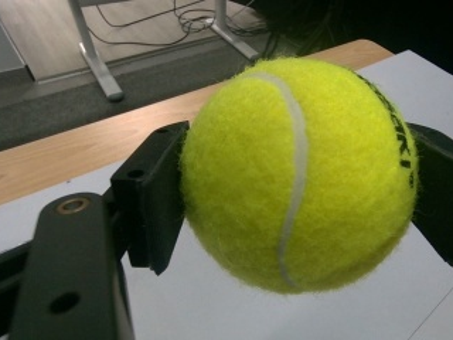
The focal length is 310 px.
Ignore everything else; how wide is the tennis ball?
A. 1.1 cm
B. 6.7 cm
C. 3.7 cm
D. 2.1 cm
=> B
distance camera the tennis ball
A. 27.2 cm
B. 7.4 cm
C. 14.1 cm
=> B
